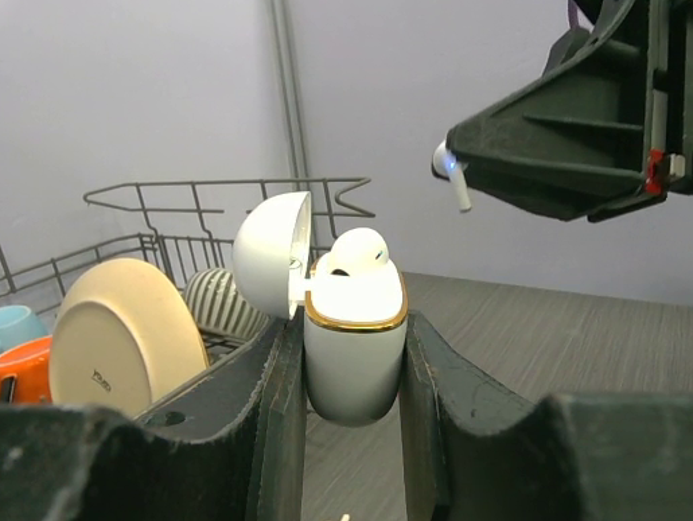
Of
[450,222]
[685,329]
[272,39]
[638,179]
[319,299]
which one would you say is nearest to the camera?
[319,299]

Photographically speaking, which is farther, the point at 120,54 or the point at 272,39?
the point at 272,39

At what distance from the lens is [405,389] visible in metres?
0.112

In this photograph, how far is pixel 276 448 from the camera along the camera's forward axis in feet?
0.267

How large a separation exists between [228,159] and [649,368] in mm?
718

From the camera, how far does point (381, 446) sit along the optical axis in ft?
1.677

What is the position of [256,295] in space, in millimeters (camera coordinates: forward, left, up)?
(126, 21, -8)

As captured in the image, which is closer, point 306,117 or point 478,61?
point 478,61

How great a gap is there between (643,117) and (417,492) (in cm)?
19.1

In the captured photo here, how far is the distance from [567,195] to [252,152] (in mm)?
802

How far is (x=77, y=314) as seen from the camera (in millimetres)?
425

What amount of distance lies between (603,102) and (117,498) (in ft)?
0.794

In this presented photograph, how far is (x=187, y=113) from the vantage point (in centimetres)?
85.9

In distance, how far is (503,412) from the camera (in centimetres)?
7.4

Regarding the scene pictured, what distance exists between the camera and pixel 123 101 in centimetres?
77.1

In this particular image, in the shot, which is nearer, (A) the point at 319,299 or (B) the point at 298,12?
(A) the point at 319,299

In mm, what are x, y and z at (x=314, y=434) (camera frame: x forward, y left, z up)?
(543, 33, -177)

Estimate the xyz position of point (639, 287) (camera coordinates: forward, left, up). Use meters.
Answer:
(0.768, -0.438, -0.040)

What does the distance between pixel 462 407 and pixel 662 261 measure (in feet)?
2.610

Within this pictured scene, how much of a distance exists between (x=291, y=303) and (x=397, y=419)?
1.490 ft

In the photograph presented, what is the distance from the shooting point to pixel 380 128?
93.5 cm

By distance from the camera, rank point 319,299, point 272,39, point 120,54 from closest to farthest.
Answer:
point 319,299, point 120,54, point 272,39

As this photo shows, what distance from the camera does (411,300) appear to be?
32.73 inches
